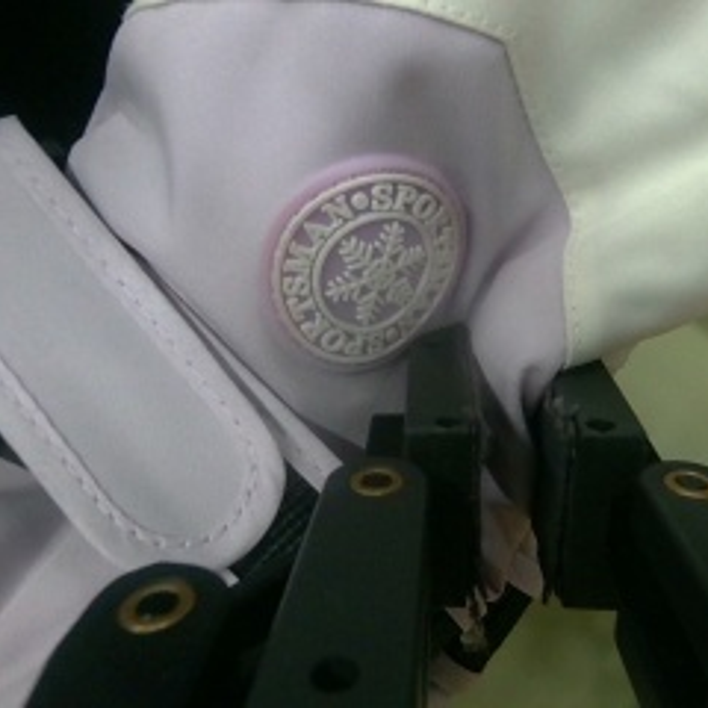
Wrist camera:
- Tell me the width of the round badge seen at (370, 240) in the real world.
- Approximately 27 mm.
